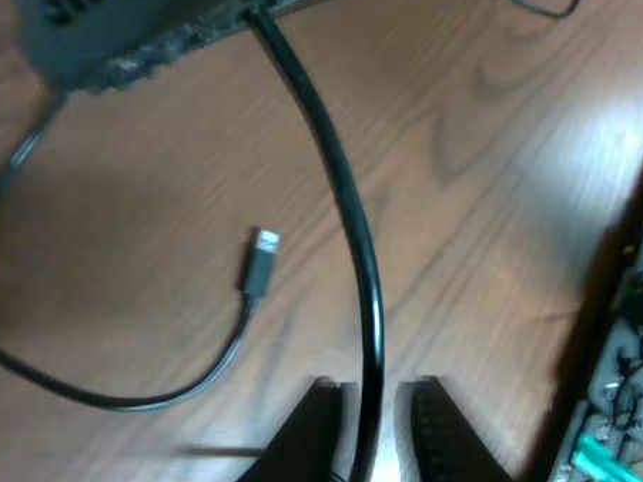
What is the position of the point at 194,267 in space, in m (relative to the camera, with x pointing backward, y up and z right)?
(-0.276, -0.015, -0.071)

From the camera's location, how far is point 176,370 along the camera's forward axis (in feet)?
0.85

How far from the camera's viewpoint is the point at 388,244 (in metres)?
0.32

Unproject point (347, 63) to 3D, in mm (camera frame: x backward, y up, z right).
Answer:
(-344, 132, 20)

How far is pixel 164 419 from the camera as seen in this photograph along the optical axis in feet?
0.83

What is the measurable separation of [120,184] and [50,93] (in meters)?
0.06

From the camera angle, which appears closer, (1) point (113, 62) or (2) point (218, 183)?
(1) point (113, 62)

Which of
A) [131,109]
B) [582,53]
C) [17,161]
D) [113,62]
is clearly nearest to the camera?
[113,62]

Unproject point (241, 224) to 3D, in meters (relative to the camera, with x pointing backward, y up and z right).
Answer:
(-0.290, 0.010, -0.047)

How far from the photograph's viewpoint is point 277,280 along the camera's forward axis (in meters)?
0.29

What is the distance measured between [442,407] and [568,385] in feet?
1.07

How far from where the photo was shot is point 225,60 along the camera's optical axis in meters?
0.31

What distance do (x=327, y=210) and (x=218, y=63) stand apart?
118 mm

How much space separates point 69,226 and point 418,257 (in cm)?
21.2

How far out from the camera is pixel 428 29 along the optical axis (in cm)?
37.9

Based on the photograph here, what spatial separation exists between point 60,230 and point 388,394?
210 mm

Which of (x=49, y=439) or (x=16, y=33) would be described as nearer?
(x=49, y=439)

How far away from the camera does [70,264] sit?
0.26m

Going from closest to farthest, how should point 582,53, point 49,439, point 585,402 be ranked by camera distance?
point 49,439, point 585,402, point 582,53

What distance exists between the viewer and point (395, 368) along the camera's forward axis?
299 mm

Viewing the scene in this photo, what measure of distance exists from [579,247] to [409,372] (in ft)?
0.65

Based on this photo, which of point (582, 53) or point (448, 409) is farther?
point (582, 53)

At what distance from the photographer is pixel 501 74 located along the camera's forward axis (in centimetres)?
39.5
